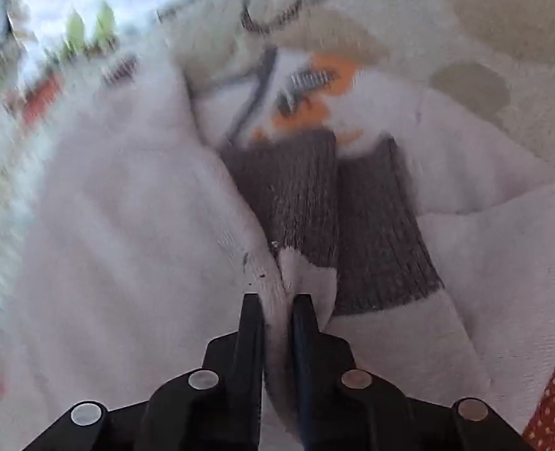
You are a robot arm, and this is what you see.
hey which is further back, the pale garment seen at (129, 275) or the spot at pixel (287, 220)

the pale garment seen at (129, 275)

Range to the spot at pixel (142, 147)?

22.5 centimetres

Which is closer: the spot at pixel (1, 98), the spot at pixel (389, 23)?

the spot at pixel (389, 23)

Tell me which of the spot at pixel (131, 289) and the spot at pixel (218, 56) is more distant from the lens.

the spot at pixel (218, 56)

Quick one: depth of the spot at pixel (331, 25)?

23.8 centimetres

